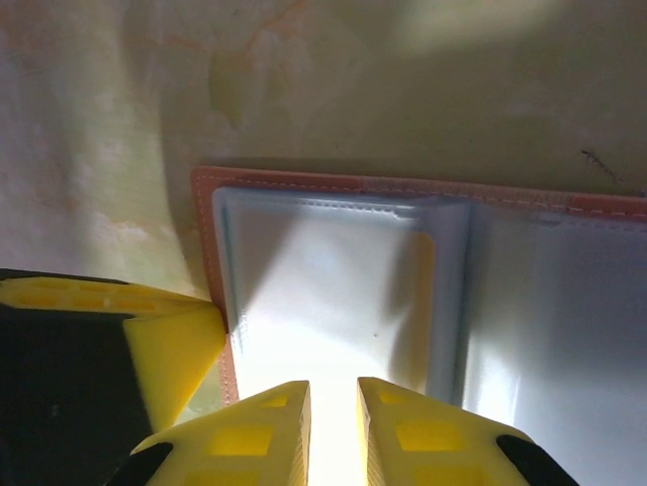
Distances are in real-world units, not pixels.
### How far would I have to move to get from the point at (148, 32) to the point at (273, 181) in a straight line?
~2.4 in

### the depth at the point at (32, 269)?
~8.3 in

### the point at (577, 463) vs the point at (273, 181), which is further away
the point at (273, 181)

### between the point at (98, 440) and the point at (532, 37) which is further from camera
the point at (98, 440)

